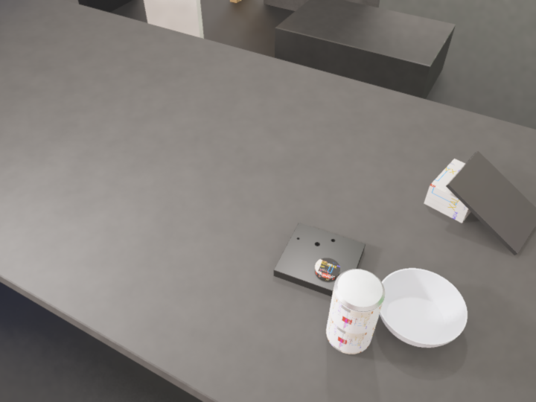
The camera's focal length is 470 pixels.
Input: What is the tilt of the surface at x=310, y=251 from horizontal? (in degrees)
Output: roughly 0°
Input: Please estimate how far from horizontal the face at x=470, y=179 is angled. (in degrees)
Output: roughly 26°
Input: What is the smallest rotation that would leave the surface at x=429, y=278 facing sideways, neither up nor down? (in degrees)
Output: roughly 19°
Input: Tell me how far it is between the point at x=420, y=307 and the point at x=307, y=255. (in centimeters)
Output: roughly 19.5 centimetres
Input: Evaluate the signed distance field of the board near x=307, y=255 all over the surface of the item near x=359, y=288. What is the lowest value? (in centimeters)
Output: roughly 2.4 centimetres
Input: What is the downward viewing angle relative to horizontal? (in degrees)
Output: roughly 45°
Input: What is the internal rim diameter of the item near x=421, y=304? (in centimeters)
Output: roughly 12.5 centimetres
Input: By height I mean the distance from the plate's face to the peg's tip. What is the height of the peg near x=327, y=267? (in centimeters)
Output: roughly 0.6 centimetres
